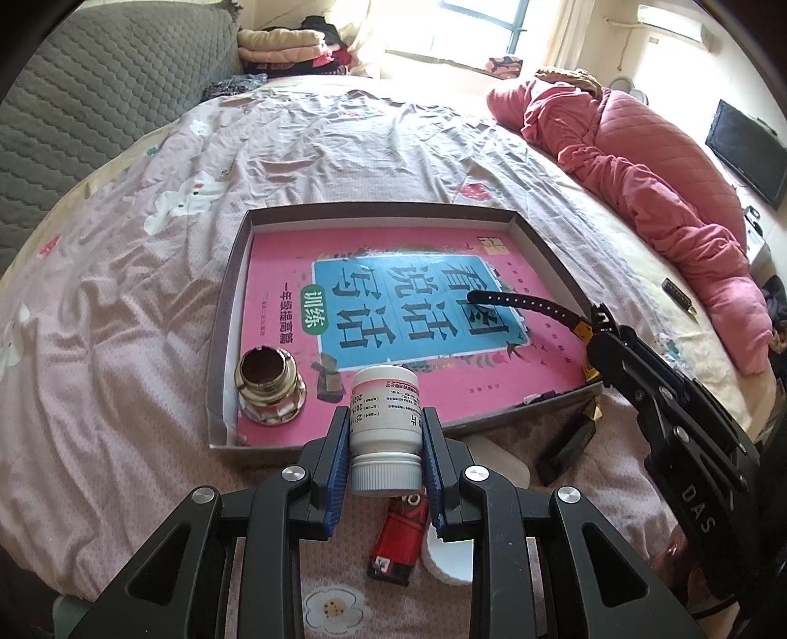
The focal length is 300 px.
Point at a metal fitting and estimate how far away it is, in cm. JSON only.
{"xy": [268, 386], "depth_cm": 14.9}
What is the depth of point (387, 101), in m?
0.70
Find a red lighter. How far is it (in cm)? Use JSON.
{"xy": [396, 546], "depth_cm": 13.5}
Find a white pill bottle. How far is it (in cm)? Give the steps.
Location: (385, 422)
Endpoints: (350, 431), (422, 430)
Apparent span = sqrt((422 - 350)^2 + (431 - 430)^2) = 72 px
Real span: about 2.5 cm
Depth = focal length * real span / apparent span = 300 * 2.5 / 72 = 10.4 cm
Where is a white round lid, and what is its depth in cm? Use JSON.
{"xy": [450, 561], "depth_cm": 12.6}
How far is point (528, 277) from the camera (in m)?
0.29
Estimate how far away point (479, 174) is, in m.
0.44
